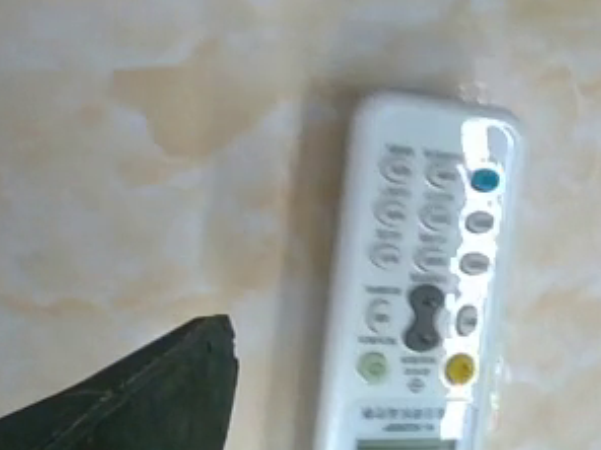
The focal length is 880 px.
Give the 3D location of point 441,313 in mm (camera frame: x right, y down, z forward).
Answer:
(39, 24, 237)

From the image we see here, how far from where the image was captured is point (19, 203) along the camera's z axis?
0.763 ft

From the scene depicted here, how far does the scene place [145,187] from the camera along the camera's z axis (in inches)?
9.38

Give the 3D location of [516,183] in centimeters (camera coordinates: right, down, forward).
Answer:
(6.0, -1.2, 23.6)

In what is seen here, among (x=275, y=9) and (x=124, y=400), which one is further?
(x=275, y=9)

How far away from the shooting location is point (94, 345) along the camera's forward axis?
0.241 metres

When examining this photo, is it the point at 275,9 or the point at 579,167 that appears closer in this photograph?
the point at 275,9

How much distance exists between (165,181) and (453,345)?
0.088m

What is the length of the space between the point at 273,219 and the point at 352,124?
0.037 metres

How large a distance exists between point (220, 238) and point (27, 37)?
6.8cm

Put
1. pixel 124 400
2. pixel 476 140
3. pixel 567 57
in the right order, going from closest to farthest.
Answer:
pixel 124 400 < pixel 476 140 < pixel 567 57

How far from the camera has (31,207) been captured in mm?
233

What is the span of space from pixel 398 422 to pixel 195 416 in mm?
111

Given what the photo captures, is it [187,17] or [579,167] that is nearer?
[187,17]

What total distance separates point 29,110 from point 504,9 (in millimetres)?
131

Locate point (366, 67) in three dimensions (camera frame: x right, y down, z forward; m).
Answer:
(0.019, -0.044, 0.245)

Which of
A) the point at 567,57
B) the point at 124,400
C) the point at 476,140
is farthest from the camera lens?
the point at 567,57

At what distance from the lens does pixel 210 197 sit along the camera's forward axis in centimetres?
24.2

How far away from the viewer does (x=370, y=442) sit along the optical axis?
23.9 cm

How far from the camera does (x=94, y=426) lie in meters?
0.104

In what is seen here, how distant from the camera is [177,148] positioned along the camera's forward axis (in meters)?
0.238

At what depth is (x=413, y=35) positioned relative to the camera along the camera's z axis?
0.809 ft

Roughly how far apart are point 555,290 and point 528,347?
20 millimetres
